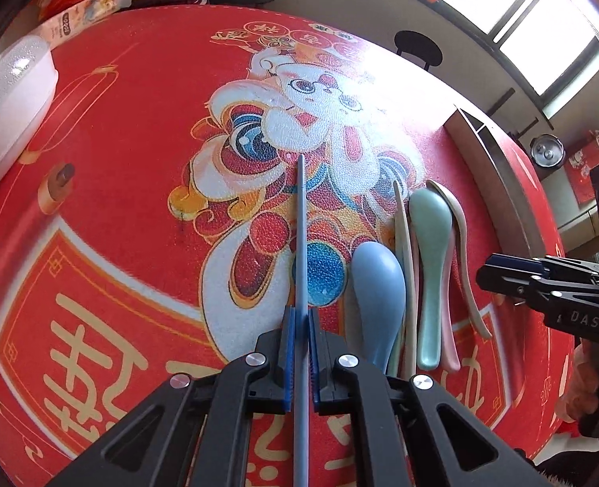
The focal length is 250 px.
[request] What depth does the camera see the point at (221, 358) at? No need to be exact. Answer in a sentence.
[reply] Its depth is about 11 centimeters.
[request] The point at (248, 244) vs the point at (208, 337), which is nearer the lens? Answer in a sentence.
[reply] It looks like the point at (208, 337) is nearer.
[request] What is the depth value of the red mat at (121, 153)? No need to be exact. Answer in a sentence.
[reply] I'd say 14 centimeters.
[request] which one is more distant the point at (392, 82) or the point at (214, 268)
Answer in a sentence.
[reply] That would be the point at (392, 82).
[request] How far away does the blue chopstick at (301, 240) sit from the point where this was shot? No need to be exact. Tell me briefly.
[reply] 15 centimeters.
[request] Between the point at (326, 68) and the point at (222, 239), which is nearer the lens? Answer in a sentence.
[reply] It looks like the point at (222, 239) is nearer.
